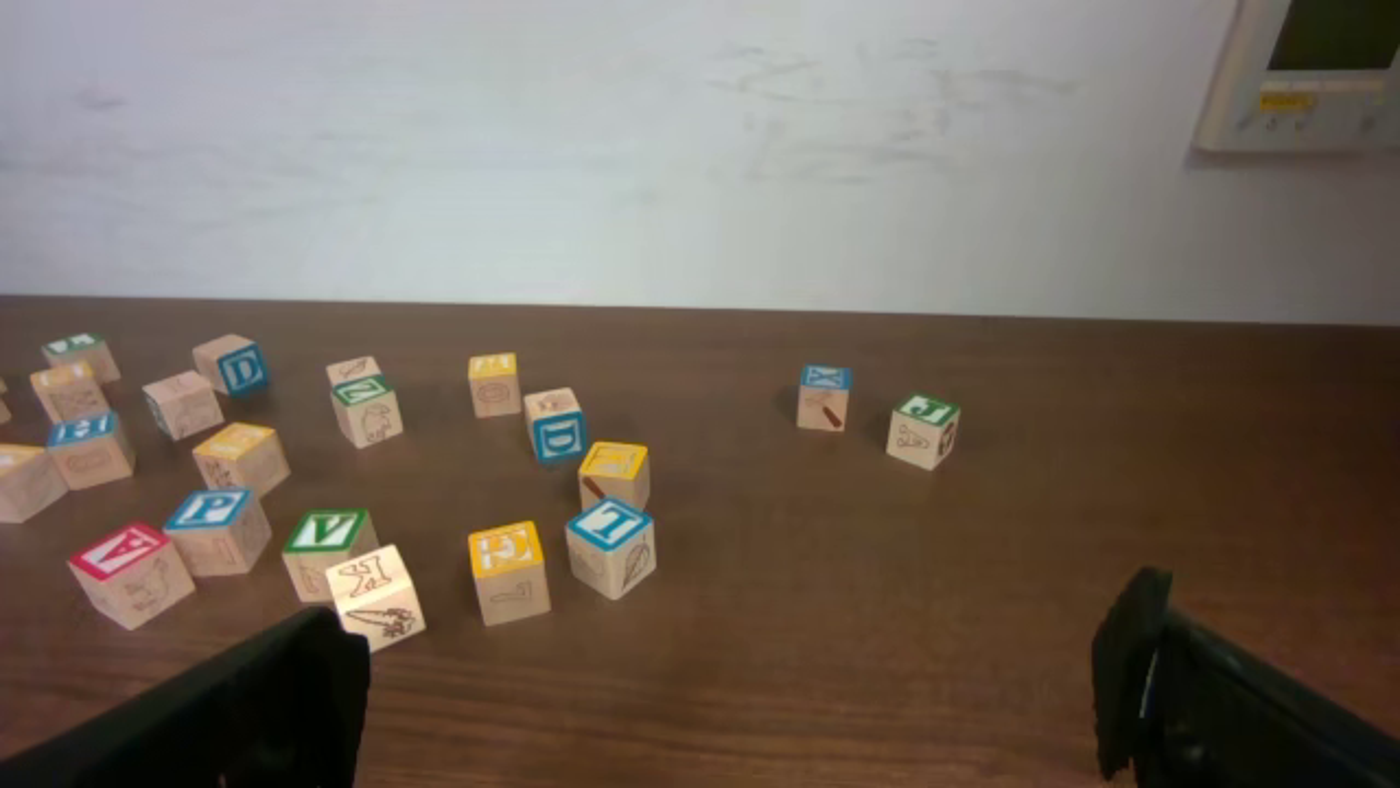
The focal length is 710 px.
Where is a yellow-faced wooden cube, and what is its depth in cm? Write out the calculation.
Location: (241, 458)
Opposite edges: (225, 427), (259, 495)
Size in the image = sqrt((259 - 225)^2 + (495 - 427)^2) = 76 px
Actual size ≈ 4.4 cm
Depth = focal length * actual size / size in the image = 710 * 4.4 / 76 = 41.1 cm
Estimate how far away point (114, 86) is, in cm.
58.3
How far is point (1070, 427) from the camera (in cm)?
46.3
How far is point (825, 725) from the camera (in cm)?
27.3
